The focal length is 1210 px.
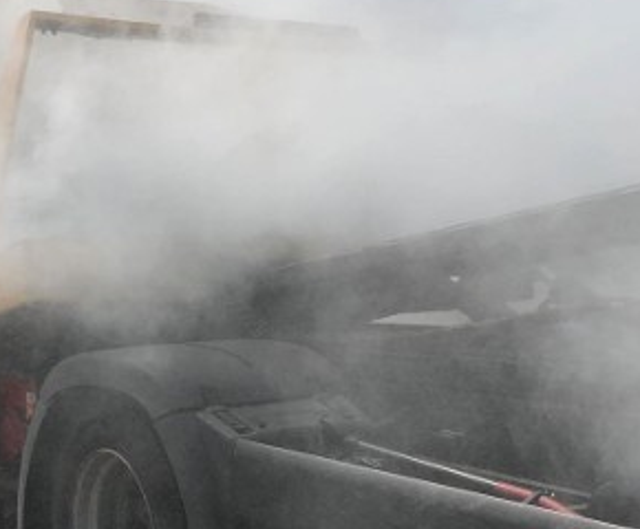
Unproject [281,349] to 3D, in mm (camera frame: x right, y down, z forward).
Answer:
(-129, 285, 4033)

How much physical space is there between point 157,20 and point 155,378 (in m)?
2.04

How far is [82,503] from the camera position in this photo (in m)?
4.21

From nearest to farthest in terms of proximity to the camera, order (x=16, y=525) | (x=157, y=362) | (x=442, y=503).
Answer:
(x=442, y=503), (x=157, y=362), (x=16, y=525)

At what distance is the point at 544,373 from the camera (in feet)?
11.3

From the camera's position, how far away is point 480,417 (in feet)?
11.8

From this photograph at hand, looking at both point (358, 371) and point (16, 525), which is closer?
point (358, 371)

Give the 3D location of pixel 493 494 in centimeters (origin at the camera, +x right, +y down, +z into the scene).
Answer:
(43, 58, 298)

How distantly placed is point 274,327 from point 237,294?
179 millimetres

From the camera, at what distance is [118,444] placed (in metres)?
3.93

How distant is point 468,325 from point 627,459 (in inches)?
27.4

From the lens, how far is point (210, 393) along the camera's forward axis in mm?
3749

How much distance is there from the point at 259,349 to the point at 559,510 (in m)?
1.46

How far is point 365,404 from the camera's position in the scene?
395cm

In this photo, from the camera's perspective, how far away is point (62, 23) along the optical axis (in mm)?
4639

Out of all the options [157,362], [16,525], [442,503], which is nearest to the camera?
[442,503]

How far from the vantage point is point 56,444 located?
4267 millimetres

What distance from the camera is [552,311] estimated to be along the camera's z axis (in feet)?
11.2

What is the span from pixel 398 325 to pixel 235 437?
705mm

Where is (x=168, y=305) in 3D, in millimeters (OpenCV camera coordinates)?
(-527, 144, 4211)

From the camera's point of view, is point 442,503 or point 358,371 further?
point 358,371

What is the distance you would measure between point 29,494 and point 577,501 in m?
2.17
